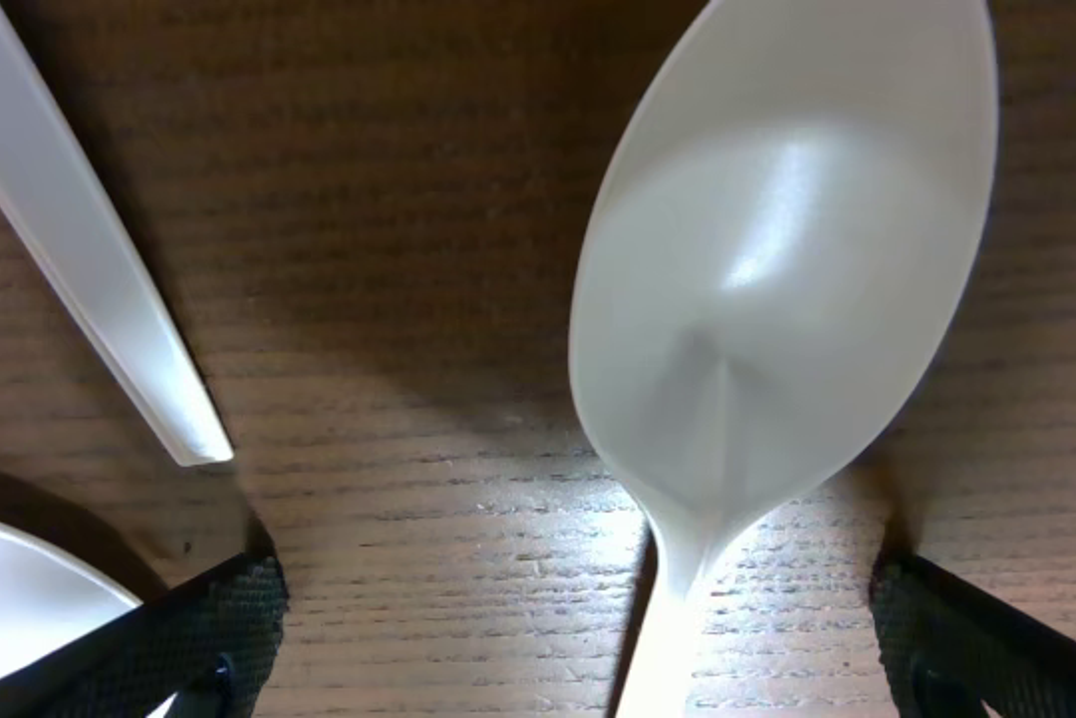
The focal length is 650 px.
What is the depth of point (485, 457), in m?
0.085
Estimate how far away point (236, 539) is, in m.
0.091
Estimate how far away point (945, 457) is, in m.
0.085
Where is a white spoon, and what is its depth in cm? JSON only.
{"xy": [786, 228], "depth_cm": 6.5}
